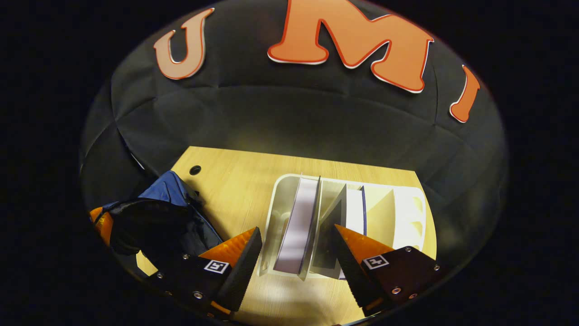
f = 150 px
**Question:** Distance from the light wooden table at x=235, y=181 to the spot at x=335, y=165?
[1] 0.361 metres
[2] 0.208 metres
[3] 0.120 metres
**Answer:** 1

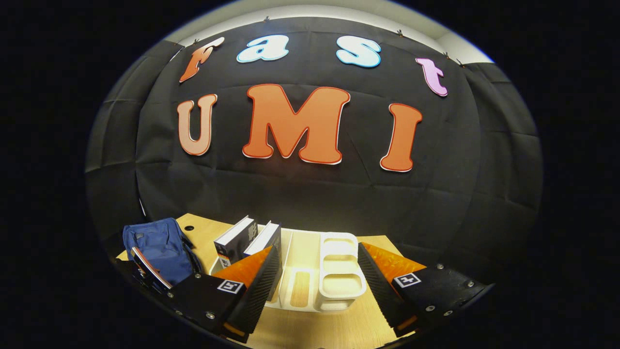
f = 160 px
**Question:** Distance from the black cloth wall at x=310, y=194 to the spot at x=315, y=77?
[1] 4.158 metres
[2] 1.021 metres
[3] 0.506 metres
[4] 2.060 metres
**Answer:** 3

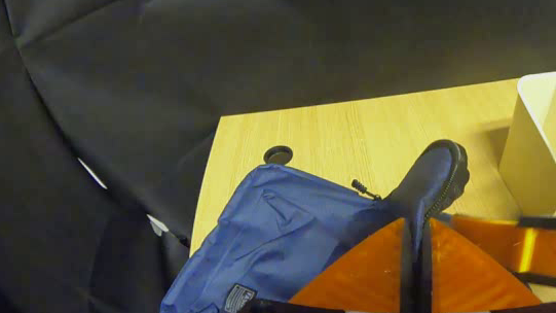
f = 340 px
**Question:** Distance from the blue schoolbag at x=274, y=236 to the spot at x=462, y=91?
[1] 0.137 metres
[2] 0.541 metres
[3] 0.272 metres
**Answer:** 2

